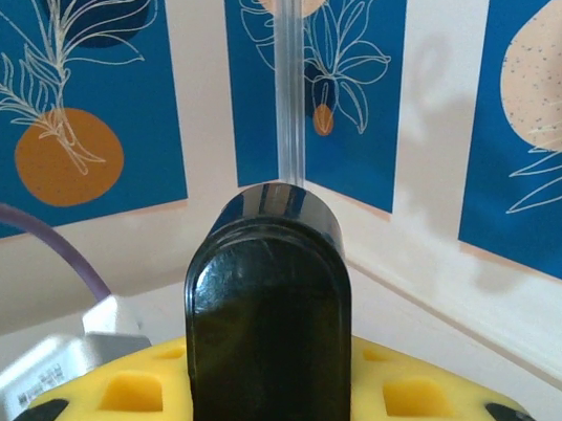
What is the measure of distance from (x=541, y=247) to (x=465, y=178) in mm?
126

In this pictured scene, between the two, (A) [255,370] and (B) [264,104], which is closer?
(A) [255,370]

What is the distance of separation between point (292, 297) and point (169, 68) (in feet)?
2.358

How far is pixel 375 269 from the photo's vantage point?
74.9cm

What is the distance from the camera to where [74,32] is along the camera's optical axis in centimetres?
61.5

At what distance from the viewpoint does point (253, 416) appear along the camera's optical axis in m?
0.072

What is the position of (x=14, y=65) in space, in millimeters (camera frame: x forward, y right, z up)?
(585, -391, 213)

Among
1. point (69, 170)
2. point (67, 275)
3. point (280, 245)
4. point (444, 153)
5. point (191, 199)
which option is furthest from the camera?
point (191, 199)

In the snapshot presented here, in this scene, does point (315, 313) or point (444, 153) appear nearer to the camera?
point (315, 313)

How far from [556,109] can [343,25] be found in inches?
14.67

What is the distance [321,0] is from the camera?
727 millimetres

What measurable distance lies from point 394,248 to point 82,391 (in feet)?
2.208

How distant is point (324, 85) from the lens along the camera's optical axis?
77.0cm

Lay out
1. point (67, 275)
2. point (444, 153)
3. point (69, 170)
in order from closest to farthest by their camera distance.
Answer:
point (444, 153) → point (69, 170) → point (67, 275)

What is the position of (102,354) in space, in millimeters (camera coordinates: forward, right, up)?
(142, -63, -51)

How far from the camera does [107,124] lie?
67.8 cm

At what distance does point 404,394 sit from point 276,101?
0.811m

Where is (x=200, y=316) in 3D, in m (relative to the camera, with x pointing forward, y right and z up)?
(0.069, -0.014, -0.018)

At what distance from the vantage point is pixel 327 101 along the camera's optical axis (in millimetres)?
774

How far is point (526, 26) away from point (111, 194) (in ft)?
2.126

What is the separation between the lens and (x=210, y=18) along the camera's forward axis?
0.719 m

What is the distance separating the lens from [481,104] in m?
0.520

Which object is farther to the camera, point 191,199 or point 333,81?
point 191,199
